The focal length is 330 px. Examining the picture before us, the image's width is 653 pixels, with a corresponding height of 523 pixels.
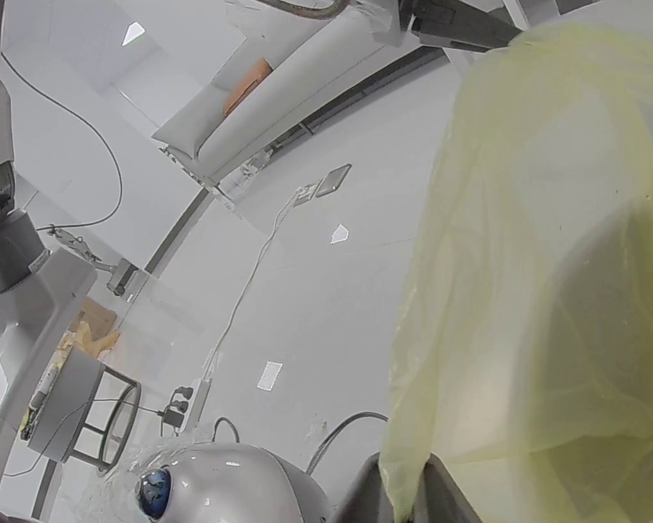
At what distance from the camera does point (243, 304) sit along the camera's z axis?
1059 millimetres

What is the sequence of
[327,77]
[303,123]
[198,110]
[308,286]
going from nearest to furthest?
1. [308,286]
2. [327,77]
3. [303,123]
4. [198,110]

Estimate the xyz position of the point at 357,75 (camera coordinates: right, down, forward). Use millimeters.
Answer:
(115, -861, 1431)

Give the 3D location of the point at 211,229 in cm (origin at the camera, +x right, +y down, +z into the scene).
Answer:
(-82.9, -22.8, 237.1)

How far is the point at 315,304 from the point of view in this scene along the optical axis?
2.471 ft

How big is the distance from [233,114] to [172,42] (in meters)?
1.339

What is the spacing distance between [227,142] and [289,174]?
79.6 centimetres

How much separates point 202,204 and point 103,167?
43.10 inches

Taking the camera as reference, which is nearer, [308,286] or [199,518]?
[199,518]

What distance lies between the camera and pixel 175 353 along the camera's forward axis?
1317 millimetres

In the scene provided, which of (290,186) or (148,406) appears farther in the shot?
(290,186)

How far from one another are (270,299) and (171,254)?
2.594 m

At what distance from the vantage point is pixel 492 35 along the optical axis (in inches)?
5.72

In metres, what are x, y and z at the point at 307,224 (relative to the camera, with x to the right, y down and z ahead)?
(-0.062, -0.119, 1.085)

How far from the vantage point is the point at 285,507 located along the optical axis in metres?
0.185

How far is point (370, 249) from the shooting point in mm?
733

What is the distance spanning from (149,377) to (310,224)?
106.2cm

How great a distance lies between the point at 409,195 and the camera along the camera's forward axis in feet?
2.497

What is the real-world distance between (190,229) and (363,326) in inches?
118.15

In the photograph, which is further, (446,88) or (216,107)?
(216,107)

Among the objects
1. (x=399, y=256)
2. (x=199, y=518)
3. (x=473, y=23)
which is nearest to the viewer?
(x=473, y=23)

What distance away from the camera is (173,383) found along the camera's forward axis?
114.2cm

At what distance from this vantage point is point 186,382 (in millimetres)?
1047
